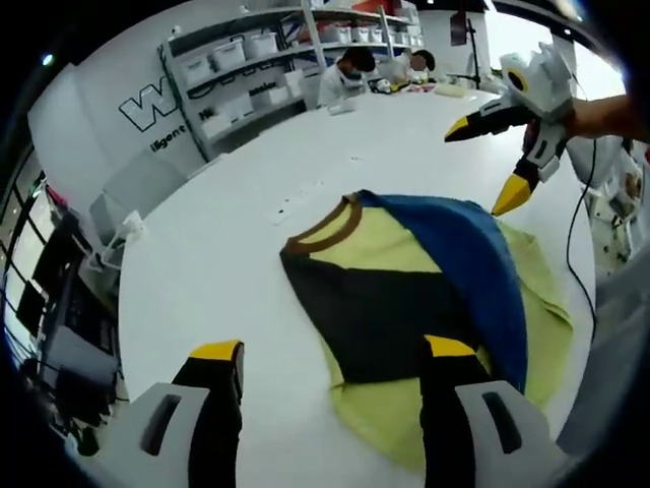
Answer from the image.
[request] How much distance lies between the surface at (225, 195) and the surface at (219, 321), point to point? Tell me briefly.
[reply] Close to 36.4 cm.
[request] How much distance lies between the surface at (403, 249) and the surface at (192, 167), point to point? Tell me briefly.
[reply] Close to 246.0 cm.
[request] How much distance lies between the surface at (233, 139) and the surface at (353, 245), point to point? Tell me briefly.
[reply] Close to 234.9 cm.
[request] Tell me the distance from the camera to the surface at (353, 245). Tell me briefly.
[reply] Approximately 30.4 cm.
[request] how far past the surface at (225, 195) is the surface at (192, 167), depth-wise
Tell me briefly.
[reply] Something like 141.7 cm.
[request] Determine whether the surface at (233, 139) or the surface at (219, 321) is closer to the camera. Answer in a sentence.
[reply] The surface at (219, 321) is closer to the camera.
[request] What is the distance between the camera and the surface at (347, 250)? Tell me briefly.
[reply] About 30.1 cm from the camera.
